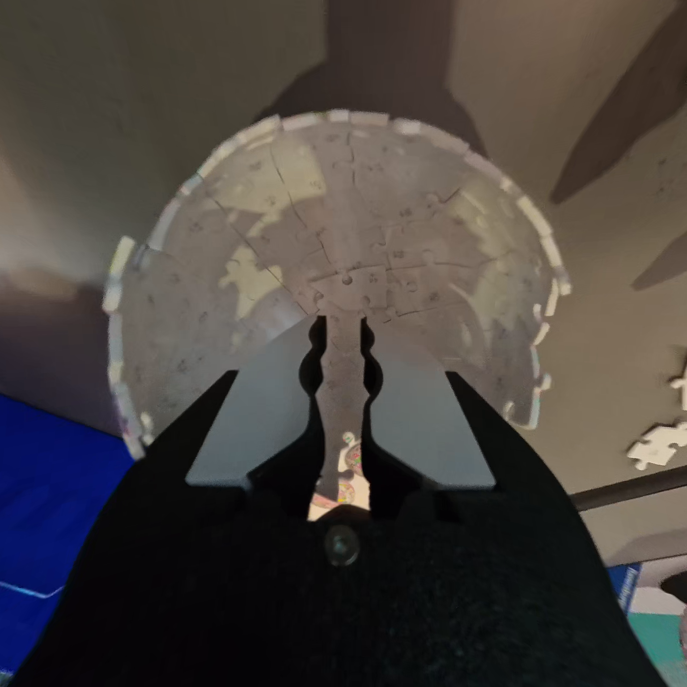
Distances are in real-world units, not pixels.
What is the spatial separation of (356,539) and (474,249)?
0.09 meters

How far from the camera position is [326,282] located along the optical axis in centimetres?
15.2

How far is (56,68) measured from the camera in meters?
0.13

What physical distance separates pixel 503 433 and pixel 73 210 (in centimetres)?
22.8

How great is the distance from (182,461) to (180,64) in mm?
162

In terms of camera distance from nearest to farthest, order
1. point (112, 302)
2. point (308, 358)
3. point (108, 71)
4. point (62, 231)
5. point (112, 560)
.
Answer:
point (112, 560)
point (112, 302)
point (308, 358)
point (108, 71)
point (62, 231)

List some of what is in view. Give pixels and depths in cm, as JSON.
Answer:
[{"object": "puzzle ball", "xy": [334, 236], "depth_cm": 13.1}]

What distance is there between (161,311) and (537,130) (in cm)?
16.3

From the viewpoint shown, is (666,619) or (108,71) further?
(666,619)

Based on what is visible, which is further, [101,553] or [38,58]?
[38,58]

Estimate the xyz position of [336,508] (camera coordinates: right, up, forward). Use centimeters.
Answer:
(-0.3, -6.7, 11.9)

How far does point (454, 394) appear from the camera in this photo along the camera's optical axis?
8.5 centimetres

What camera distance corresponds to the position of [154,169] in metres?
0.15

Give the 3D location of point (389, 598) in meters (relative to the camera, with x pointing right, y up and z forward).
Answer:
(0.007, -0.038, 0.043)

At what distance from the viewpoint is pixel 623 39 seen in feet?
0.35

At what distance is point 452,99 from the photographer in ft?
0.40

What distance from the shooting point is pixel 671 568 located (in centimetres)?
23.6

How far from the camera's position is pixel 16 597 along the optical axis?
0.906 feet
